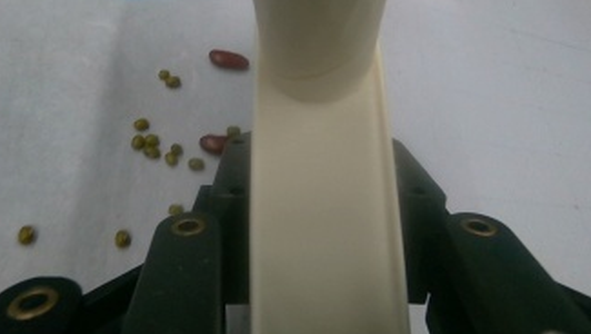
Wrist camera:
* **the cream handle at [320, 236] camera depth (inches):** 3
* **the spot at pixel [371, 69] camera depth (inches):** 4
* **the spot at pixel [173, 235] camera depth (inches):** 3
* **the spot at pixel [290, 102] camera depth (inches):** 4
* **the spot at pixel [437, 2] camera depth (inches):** 10
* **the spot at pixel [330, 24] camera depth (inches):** 3
